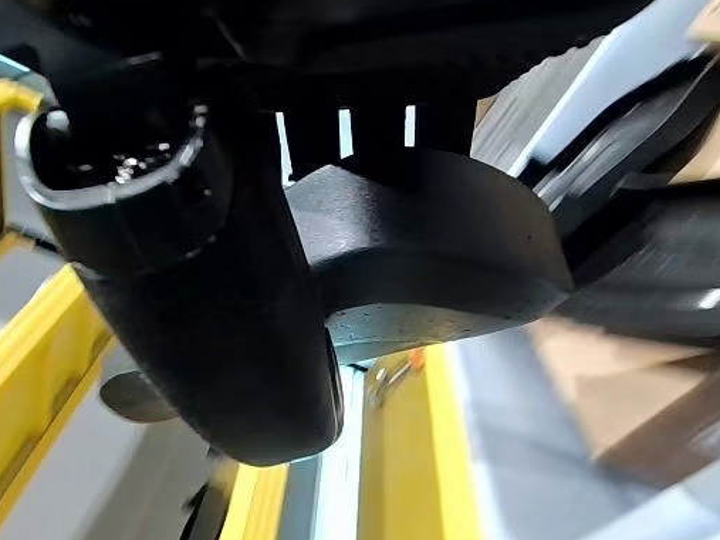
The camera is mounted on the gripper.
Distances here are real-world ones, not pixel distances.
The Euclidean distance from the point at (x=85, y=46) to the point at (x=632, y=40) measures 19.9 inches.
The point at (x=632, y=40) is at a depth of 16.3 inches.
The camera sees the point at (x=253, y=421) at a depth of 3.0 inches.
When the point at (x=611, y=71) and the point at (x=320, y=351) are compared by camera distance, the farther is the point at (x=611, y=71).
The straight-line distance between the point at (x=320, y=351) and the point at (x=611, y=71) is 19.0 inches.
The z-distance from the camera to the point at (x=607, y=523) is 14.9 inches.
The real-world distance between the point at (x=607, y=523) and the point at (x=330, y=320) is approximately 16.4 inches.
